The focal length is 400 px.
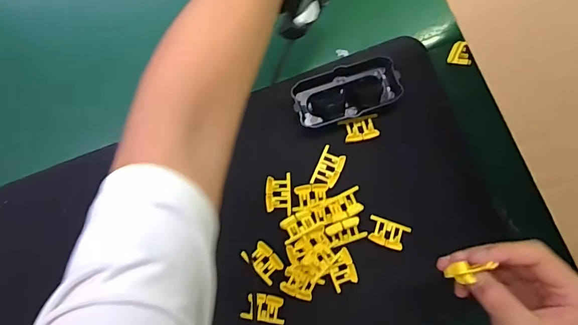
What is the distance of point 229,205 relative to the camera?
42.0cm

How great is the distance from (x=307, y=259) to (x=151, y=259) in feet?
0.710

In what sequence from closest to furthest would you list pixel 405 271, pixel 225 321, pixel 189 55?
1. pixel 189 55
2. pixel 225 321
3. pixel 405 271

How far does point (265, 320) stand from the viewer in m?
0.409

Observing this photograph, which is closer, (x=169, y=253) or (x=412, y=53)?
(x=169, y=253)

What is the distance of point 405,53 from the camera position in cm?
43.6

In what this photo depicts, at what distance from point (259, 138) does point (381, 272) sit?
0.214m

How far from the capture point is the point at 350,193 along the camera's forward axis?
416 mm

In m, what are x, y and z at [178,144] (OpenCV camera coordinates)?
(-0.072, -0.012, 0.259)

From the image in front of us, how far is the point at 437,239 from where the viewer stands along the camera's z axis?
17.81 inches

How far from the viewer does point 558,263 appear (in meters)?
0.286

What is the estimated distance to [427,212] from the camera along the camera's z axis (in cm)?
45.5

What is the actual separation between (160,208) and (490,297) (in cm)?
24.5

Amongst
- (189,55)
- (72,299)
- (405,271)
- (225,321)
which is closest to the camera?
(72,299)

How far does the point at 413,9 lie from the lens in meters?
0.481

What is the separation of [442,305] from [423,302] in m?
0.021

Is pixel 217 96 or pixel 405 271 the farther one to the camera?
pixel 405 271

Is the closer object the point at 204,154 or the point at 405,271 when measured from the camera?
the point at 204,154

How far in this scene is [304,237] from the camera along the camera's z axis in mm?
414

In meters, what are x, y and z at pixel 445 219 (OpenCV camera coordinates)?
(0.178, 0.065, 0.451)

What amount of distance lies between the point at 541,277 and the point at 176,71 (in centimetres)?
29.5

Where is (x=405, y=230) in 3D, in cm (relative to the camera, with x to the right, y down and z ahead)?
(12.4, 7.3, 42.2)

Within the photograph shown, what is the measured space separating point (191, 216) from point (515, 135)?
255mm
